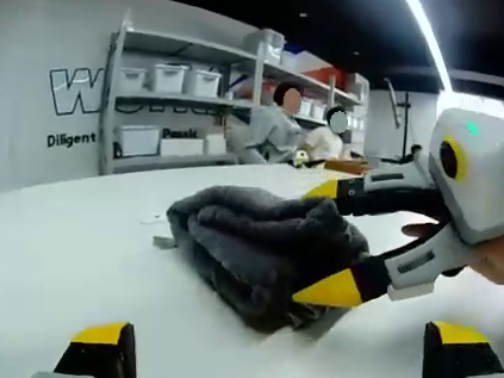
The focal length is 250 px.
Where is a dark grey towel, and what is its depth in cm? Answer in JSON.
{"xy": [257, 245], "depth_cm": 19.9}
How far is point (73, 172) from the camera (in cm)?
181.2
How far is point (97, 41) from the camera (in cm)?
154.0
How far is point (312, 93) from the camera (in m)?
4.01
